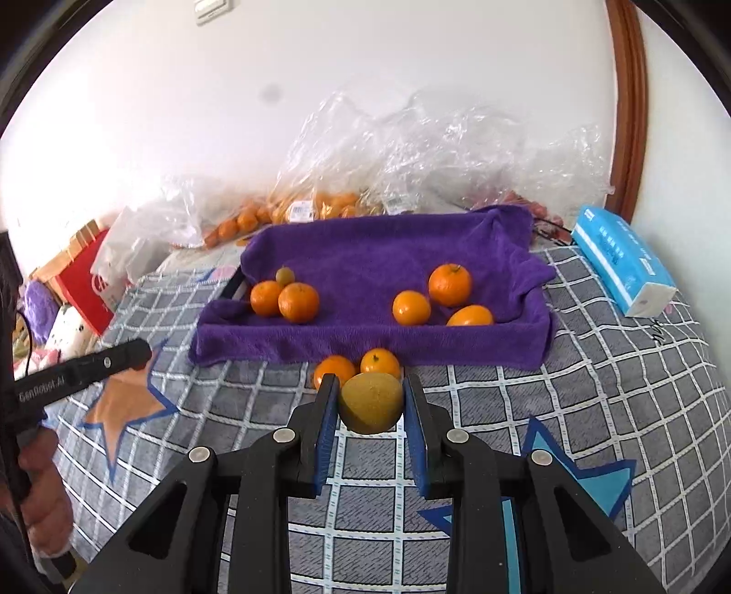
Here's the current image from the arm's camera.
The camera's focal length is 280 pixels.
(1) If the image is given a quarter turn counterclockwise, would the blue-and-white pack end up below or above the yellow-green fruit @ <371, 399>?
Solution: above
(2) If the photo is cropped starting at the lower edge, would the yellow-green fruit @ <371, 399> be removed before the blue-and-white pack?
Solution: yes
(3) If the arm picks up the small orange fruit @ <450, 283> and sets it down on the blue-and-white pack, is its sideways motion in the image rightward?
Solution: yes
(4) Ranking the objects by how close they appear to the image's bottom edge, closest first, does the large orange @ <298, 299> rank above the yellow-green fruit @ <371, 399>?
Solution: no
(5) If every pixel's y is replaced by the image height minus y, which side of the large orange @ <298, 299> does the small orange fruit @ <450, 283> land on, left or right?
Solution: right
